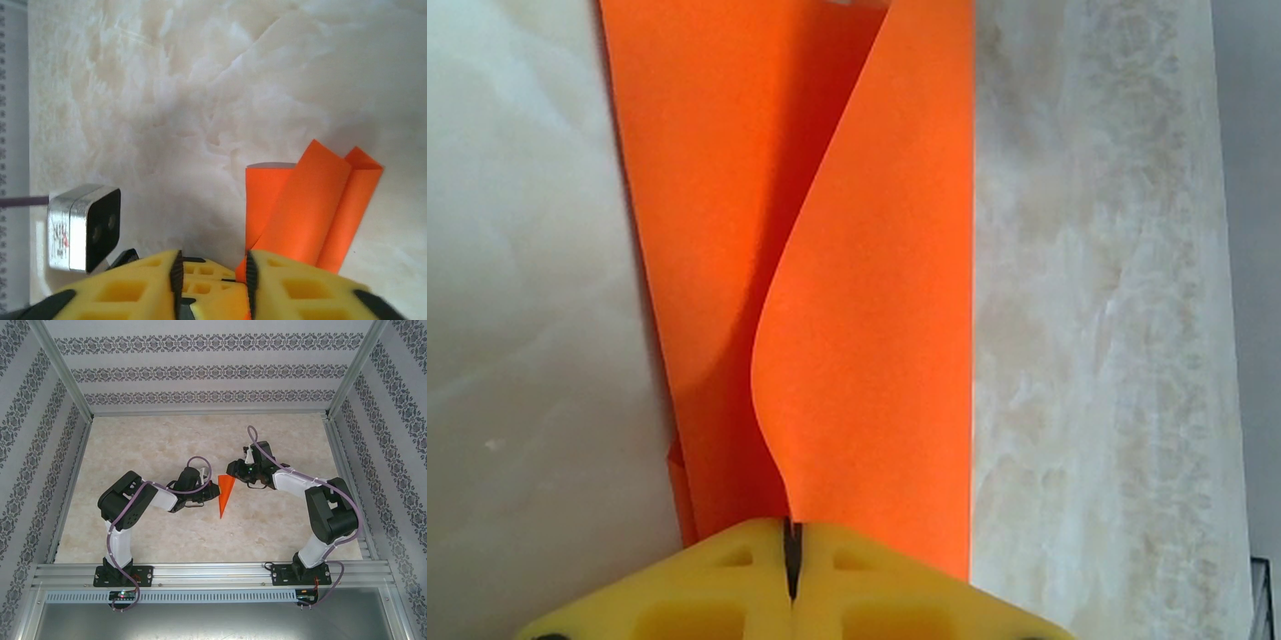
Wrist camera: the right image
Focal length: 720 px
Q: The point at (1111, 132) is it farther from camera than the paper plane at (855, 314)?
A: yes
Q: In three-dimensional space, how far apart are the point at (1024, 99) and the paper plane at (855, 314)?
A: About 11.9 centimetres, straight-line.
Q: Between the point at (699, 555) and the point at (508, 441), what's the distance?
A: 2.4 centimetres
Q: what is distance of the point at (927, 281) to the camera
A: Looks like 11.3 centimetres.
